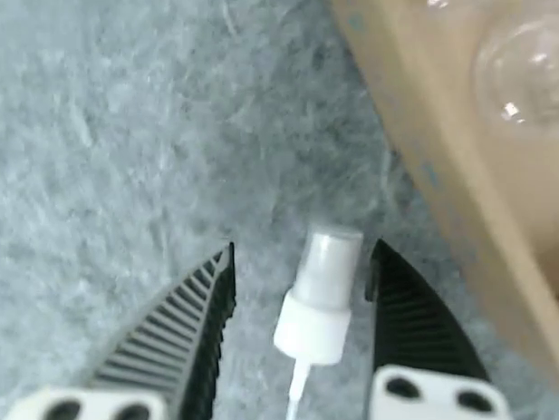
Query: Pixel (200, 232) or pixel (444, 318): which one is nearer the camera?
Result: Pixel (444, 318)
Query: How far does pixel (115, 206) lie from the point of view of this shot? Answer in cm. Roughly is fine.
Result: 14 cm
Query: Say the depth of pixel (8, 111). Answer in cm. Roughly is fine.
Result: 14 cm
